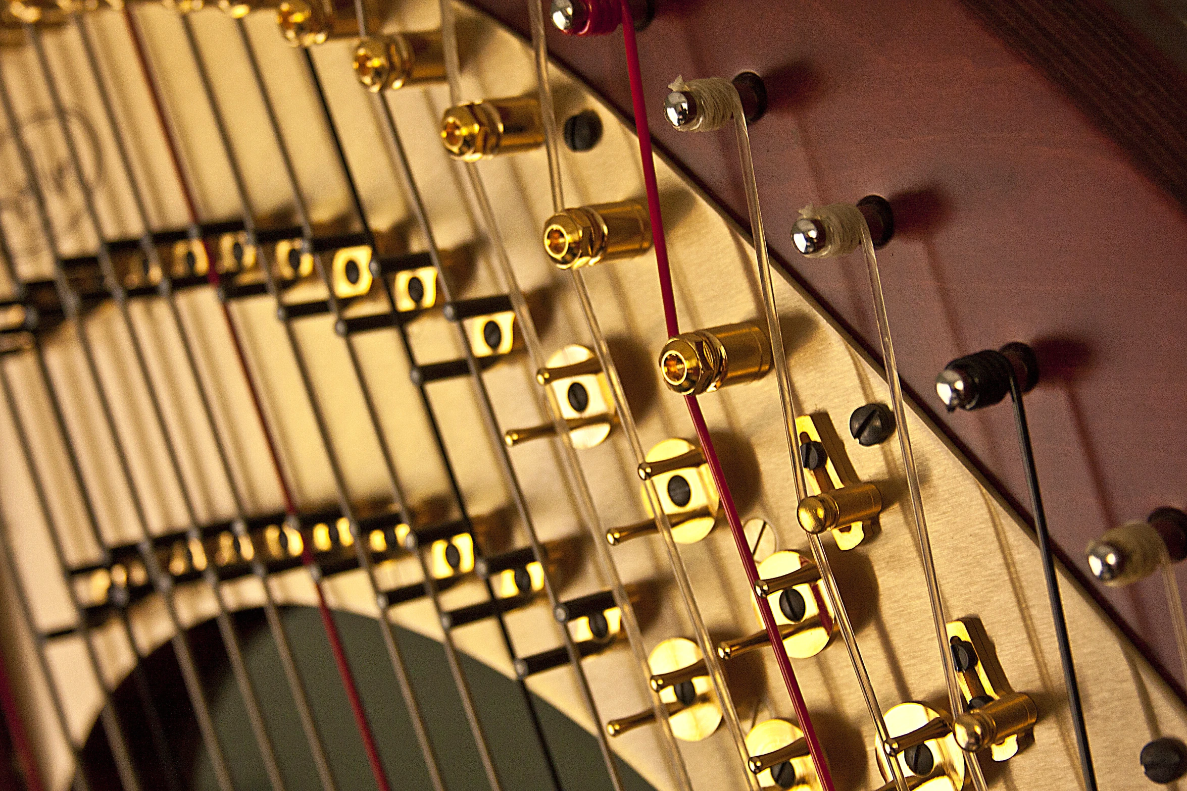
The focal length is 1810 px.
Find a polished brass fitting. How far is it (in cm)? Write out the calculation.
Position in the image: (714, 358)
Opposite edges: (660, 370), (769, 347)
Size in the image = sqrt((769 - 660)**2 + (370 - 347)**2) = 111 px
Real size ~ 1.6 cm
Distance from the camera = focal length * real size / size in the image = 1810 * 1.6 / 111 = 26.1 cm
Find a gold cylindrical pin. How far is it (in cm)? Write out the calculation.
Position in the image: (597, 233)
Opposite edges: (544, 243), (650, 224)
Size in the image = sqrt((650 - 544)**2 + (243 - 224)**2) = 108 px
Real size ~ 1.6 cm
Distance from the camera = focal length * real size / size in the image = 1810 * 1.6 / 108 = 26.8 cm
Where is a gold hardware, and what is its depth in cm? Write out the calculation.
Position in the image: (988, 695)
Opposite edges: (960, 619), (1010, 758)
Size in the image = sqrt((1010 - 960)**2 + (758 - 619)**2) = 148 px
Real size ~ 2.0 cm
Distance from the camera = focal length * real size / size in the image = 1810 * 2.0 / 148 = 24.5 cm
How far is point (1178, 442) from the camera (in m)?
0.228
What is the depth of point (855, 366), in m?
0.257
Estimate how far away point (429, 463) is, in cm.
33.3
